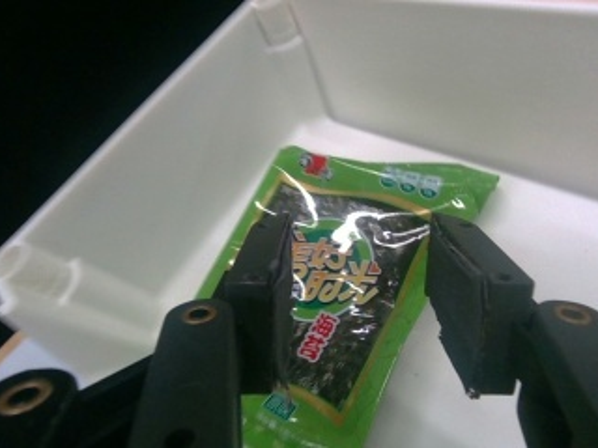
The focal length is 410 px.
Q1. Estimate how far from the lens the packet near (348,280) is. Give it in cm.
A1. 17.1 cm

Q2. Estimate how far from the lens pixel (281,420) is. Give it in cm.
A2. 15.6 cm

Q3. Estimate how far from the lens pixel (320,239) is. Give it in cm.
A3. 18.8 cm

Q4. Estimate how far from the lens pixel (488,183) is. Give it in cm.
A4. 18.0 cm

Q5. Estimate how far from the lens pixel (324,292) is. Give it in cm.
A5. 17.3 cm

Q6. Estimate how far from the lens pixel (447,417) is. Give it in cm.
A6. 14.8 cm

